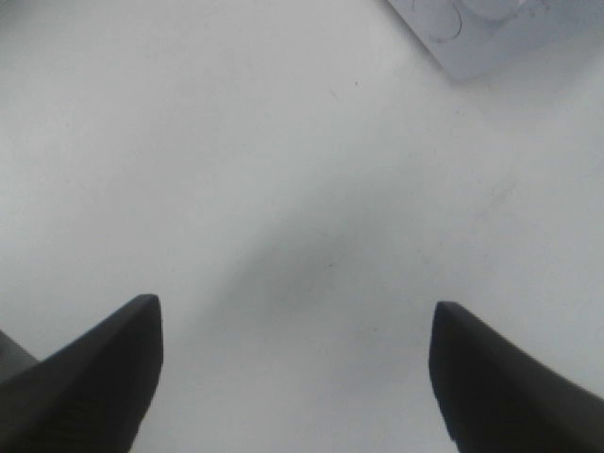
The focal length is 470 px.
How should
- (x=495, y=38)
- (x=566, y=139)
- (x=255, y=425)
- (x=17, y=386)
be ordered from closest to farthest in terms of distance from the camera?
(x=17, y=386) → (x=495, y=38) → (x=255, y=425) → (x=566, y=139)

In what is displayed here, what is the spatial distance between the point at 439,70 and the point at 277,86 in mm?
116

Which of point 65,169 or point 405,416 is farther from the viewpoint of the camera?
point 405,416

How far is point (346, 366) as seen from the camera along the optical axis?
31.5 centimetres

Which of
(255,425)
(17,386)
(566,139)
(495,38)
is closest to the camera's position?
(17,386)

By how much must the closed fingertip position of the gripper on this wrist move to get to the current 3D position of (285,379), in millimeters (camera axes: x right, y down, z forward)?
(-11, 79, 185)

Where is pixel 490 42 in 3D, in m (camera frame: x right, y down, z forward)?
(0.102, -0.090, 0.259)

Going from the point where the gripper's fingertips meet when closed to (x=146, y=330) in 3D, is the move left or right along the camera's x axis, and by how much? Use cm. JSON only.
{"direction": "left", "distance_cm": 3.4}

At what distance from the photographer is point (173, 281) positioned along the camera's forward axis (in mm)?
286

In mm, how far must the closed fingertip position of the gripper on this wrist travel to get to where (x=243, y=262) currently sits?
180

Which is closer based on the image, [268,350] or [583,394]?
[583,394]

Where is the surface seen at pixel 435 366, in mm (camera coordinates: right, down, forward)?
(33, 39, 119)

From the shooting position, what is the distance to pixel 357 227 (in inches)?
12.42

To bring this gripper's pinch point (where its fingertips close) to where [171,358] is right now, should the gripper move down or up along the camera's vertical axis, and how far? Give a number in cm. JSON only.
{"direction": "down", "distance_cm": 6.0}

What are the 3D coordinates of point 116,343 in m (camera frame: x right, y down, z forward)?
(-0.035, 0.025, 0.089)

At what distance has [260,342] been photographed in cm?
30.2

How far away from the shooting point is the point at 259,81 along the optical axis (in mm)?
296

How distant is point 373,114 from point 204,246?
0.14m

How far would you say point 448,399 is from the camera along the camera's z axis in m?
0.11

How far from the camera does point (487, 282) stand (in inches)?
13.46

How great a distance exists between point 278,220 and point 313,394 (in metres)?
0.12

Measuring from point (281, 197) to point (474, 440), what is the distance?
0.706 ft

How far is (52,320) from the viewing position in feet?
0.90

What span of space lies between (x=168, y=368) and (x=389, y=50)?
25.0 centimetres

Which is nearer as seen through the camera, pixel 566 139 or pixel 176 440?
pixel 176 440

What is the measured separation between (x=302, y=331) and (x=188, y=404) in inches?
3.26

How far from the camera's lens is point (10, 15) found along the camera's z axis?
263mm
